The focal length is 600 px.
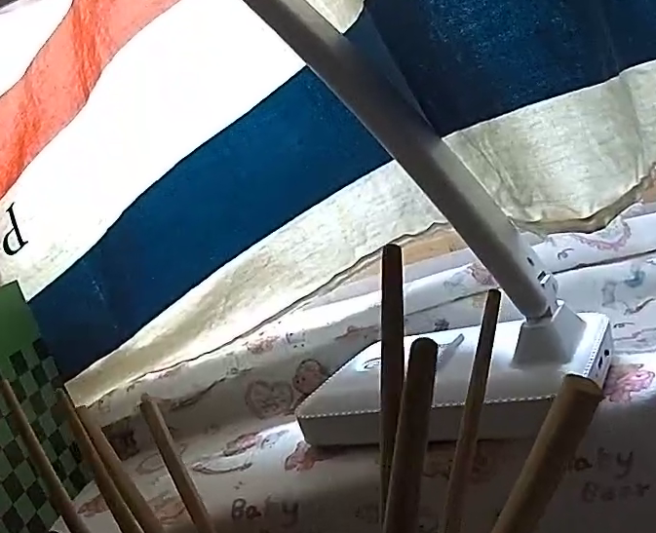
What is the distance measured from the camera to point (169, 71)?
31.5 cm

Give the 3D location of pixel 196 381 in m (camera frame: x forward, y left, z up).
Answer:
(0.345, 0.079, -0.066)

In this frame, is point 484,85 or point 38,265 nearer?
point 484,85

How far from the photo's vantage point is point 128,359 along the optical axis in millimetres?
356

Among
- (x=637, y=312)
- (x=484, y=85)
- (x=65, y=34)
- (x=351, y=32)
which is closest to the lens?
(x=484, y=85)

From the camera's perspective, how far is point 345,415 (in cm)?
23.8

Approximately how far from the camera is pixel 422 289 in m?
0.33

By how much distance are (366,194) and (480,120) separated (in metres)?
0.11

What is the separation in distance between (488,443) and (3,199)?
356 mm

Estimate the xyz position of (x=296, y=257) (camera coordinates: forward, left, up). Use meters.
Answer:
(0.331, 0.017, 0.005)

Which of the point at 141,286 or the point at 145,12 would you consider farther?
the point at 141,286

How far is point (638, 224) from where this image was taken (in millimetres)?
321

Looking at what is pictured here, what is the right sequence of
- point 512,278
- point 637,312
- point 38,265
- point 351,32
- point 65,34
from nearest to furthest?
point 512,278 → point 351,32 → point 637,312 → point 65,34 → point 38,265

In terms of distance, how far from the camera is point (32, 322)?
344 millimetres

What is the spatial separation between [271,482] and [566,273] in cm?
19.3

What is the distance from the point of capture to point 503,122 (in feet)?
0.63

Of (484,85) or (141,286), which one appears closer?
(484,85)

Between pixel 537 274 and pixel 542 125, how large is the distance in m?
0.06

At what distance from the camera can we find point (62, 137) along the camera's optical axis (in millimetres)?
354

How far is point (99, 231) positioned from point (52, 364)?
0.09 metres

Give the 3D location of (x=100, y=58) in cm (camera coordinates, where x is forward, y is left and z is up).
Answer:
(32.6, 13.4, 13.0)

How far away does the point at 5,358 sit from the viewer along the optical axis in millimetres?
307

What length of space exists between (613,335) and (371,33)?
177mm
